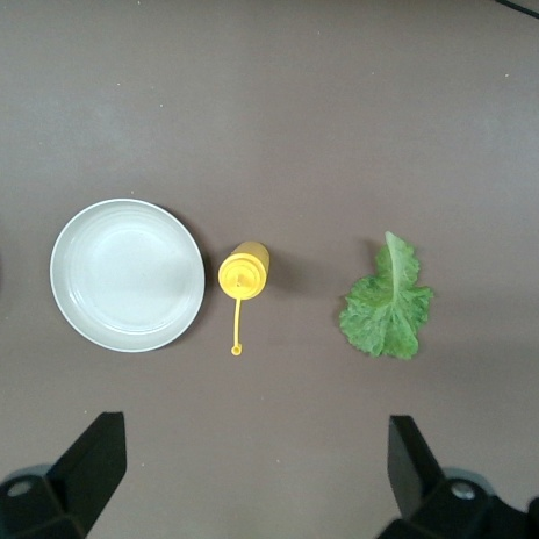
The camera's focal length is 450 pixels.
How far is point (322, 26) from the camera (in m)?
0.545
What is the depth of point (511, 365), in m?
0.610
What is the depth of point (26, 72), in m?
0.556
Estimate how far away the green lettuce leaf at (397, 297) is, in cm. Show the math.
True span ≈ 13.4 cm
Edges: (364, 351), (418, 265)
Apparent span = sqrt((418 - 364)^2 + (351 - 265)^2) = 102 px
Distance from the camera = focal length * true span / apparent span = 450 * 13.4 / 102 = 59.1 cm
